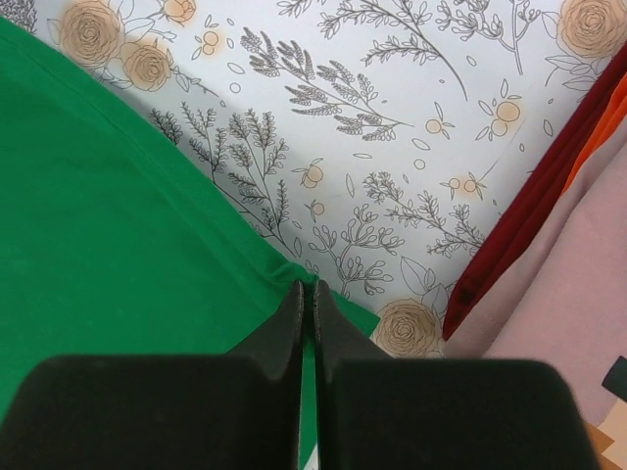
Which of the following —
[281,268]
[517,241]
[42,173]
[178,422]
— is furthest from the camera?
[42,173]

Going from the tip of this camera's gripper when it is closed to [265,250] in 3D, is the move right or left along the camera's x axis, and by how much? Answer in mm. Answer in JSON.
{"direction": "left", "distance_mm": 20}

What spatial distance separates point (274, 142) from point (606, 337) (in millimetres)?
184

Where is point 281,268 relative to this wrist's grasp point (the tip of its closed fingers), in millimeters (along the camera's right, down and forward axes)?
(-12, -7, 11)

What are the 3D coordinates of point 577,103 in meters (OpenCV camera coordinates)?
(0.148, -0.076, 0.214)

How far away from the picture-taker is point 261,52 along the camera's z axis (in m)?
0.224

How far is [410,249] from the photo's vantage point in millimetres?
226

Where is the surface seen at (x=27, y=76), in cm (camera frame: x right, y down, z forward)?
(-16.4, -9.3, 21.8)

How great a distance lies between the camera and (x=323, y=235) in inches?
9.03

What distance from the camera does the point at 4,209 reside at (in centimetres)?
22.9

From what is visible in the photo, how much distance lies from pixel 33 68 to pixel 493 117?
0.262 m

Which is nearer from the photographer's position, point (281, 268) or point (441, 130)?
point (281, 268)

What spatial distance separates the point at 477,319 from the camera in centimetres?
16.7

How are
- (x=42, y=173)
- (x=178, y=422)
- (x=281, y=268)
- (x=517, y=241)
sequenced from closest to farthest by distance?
(x=178, y=422)
(x=281, y=268)
(x=517, y=241)
(x=42, y=173)

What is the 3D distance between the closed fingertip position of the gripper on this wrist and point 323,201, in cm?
8.9

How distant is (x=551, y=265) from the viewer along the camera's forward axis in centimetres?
15.2

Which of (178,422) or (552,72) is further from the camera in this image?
(552,72)

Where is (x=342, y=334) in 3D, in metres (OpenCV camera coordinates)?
(0.007, 0.023, 0.093)

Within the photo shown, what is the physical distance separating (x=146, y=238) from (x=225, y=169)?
0.061 m

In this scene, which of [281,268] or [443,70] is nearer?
[281,268]

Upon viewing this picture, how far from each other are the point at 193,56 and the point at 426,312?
20.6 centimetres

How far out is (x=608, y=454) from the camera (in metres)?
0.141

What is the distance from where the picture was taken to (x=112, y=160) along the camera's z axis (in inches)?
8.78

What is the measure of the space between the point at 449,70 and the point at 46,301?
27.5cm

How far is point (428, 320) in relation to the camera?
229 millimetres

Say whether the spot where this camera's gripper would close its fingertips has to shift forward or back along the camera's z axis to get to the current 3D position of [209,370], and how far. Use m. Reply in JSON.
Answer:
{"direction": "back", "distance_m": 0.116}

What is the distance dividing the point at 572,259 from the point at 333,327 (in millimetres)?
111
